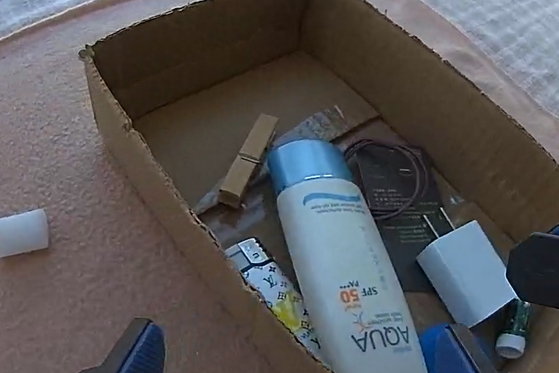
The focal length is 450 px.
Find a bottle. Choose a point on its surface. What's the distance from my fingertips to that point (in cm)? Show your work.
Where the fingertips would meet: pixel (299, 322), depth: about 13.1 cm
Bottle: pixel (348, 281), depth: about 18.4 cm
Ahead = object depth - fingertip depth = 18.4 - 13.1 = 5.3 cm
Right of the fingertips: about 2.0 cm
Down from the fingertips: about -0.3 cm
Distance = sqrt(ahead^2 + right^2 + down^2) = sqrt(5.3^2 + 2.0^2 + (-0.3)^2) = 5.7 cm
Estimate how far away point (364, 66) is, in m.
0.286
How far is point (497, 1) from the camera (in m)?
0.475
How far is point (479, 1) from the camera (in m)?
0.457
